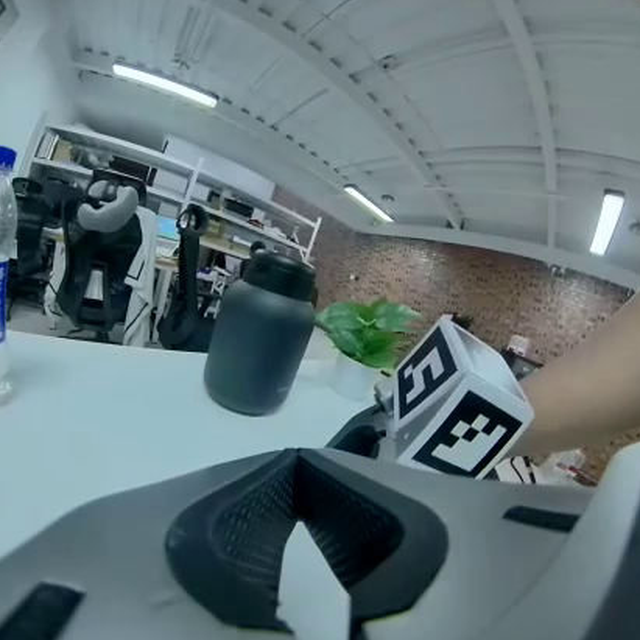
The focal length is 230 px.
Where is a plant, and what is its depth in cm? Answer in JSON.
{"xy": [366, 332], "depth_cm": 45.6}
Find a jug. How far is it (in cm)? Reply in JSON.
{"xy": [256, 344], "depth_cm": 28.6}
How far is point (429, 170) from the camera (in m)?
2.38
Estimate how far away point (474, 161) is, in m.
1.88
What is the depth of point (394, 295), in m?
4.05
